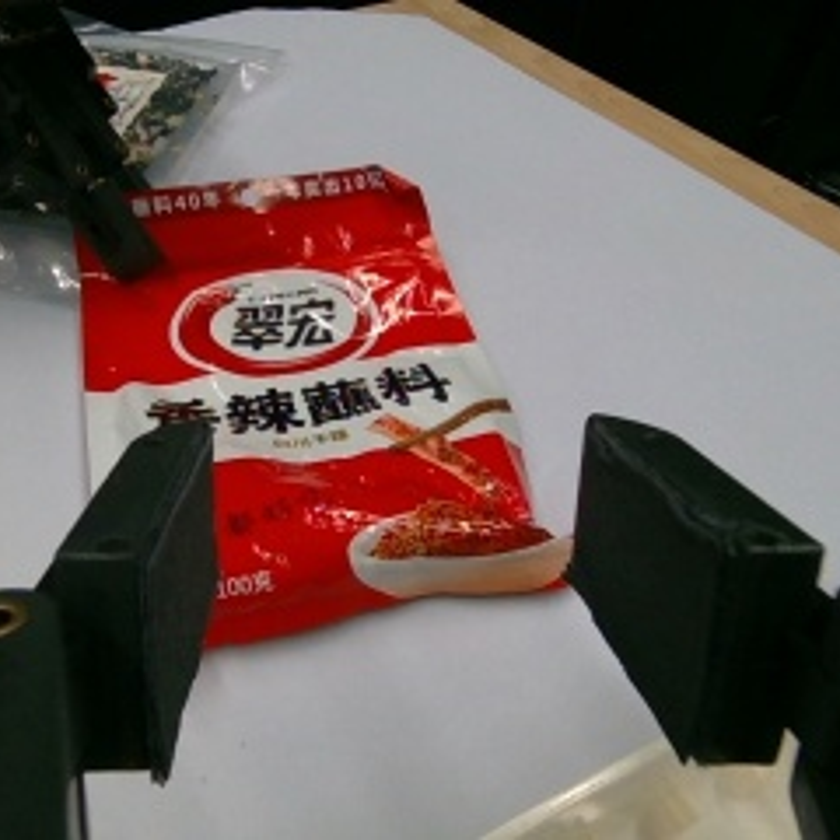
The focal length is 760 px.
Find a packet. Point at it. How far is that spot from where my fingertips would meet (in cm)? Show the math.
Where the fingertips would meet: pixel (391, 464), depth ≈ 11.2 cm
Packet: pixel (292, 341), depth ≈ 30.7 cm
Forward = object depth - fingertip depth = 30.7 - 11.2 = 19.5 cm
Right of the fingertips ≈ -2.5 cm
Down from the fingertips ≈ -3.8 cm
Total distance = √(forward² + right² + down²) = √(19.5² + (-2.5)² + (-3.8)²) = 20.0 cm
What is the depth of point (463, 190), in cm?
39.9
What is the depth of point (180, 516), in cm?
8.1
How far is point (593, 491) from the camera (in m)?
0.096
